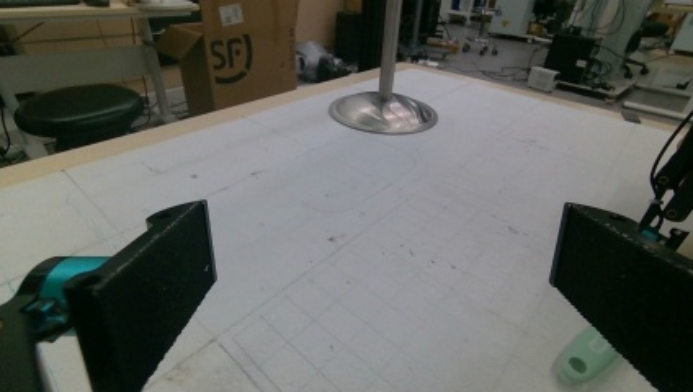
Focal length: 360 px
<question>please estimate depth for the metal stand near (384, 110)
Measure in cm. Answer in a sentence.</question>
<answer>I'd say 48.3 centimetres.</answer>
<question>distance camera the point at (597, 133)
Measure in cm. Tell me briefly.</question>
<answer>Around 48.6 centimetres.</answer>
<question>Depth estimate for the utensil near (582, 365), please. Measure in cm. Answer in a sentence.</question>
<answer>The utensil near (582, 365) sits about 18.9 centimetres away.</answer>
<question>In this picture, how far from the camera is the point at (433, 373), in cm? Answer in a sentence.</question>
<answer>That's 18.4 centimetres.</answer>
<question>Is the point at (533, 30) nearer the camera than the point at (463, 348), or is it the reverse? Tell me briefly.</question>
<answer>The point at (463, 348), I think.</answer>
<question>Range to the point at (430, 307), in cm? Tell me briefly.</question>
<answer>21.9 centimetres or so.</answer>
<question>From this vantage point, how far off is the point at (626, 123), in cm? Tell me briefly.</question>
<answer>Estimated at 52.9 centimetres.</answer>
